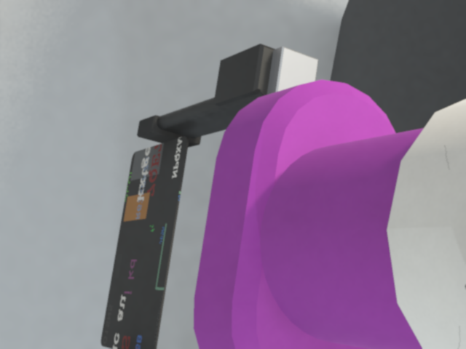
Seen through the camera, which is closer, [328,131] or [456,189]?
[456,189]

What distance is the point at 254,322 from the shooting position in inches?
7.64

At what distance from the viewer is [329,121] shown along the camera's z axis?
0.211 metres

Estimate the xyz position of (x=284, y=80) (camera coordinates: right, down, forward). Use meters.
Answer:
(0.016, -0.029, 0.241)

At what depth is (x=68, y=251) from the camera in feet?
4.852

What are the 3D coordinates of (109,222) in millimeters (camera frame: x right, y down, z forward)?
(-241, 95, 1515)

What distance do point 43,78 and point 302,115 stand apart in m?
1.515

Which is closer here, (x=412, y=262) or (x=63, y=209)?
(x=412, y=262)

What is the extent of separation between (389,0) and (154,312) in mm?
918

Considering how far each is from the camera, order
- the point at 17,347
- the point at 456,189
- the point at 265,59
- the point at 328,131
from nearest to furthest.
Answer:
the point at 456,189 → the point at 328,131 → the point at 265,59 → the point at 17,347

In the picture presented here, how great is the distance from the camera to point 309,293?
0.588 feet

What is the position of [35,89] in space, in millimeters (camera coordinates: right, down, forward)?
(-417, -179, 1634)

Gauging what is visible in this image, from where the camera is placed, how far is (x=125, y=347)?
0.309 m

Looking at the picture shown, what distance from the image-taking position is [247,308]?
195mm

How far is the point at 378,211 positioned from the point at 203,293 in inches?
2.74

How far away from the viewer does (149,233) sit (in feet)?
1.029

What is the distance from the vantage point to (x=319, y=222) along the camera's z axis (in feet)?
0.567

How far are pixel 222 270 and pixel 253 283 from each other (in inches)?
0.45

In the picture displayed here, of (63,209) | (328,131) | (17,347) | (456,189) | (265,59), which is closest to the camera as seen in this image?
(456,189)

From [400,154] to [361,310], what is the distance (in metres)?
0.034

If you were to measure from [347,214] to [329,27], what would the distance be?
1.681 meters

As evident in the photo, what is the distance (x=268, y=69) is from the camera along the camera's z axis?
0.246 meters

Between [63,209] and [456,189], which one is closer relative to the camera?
[456,189]
